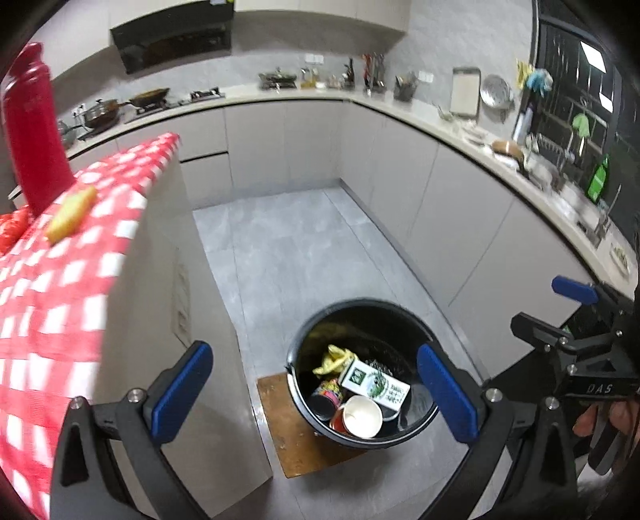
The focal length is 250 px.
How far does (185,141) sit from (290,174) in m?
0.830

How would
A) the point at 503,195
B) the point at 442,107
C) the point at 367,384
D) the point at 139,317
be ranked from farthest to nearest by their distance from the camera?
the point at 442,107 > the point at 503,195 > the point at 367,384 > the point at 139,317

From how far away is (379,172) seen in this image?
1.385 metres

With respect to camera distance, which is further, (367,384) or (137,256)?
(367,384)

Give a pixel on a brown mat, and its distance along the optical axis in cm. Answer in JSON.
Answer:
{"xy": [280, 424], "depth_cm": 45.8}

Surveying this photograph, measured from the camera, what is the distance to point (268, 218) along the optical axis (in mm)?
1655

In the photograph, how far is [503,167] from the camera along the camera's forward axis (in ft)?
1.986

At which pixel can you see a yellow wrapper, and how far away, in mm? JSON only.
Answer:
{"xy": [334, 358], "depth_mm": 432}

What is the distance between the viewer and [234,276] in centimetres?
129.6

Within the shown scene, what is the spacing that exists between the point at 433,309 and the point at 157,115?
6.694ft

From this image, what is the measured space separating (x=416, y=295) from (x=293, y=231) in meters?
0.859

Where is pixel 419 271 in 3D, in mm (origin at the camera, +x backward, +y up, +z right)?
(-1287, 7, 607)

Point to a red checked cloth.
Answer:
[60,280]

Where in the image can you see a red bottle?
(34, 132)

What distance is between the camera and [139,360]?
179 millimetres

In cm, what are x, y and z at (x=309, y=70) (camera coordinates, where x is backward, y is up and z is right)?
(-148.7, 164.7, -2.2)

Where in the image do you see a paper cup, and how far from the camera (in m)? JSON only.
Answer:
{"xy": [360, 416], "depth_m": 0.342}

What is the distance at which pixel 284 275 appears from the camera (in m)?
1.321

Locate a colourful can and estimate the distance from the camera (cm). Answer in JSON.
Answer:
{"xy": [328, 396], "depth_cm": 36.8}

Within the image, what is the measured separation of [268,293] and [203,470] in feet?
3.401

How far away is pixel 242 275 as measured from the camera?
1.304 meters

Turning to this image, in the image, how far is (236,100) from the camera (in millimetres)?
1216

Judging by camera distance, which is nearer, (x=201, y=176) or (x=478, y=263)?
(x=478, y=263)
